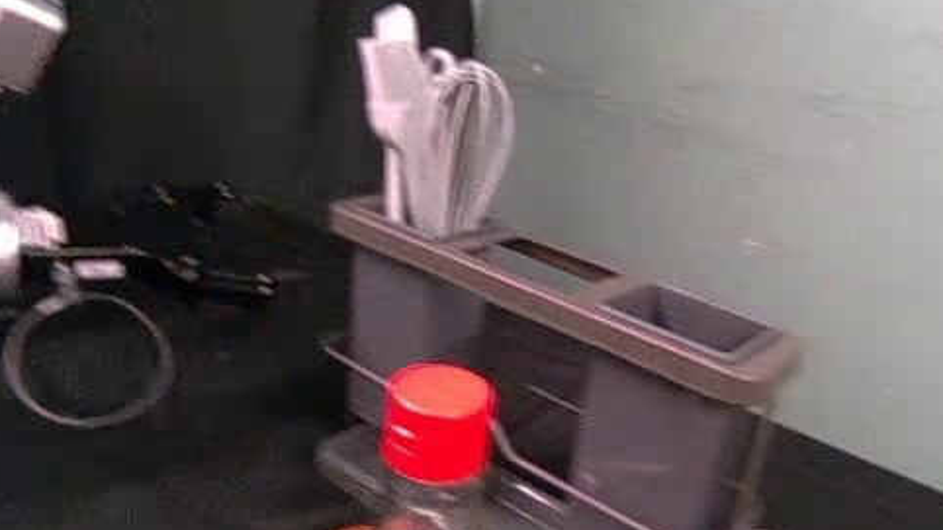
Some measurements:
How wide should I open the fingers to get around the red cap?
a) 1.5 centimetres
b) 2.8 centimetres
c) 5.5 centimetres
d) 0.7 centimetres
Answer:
b
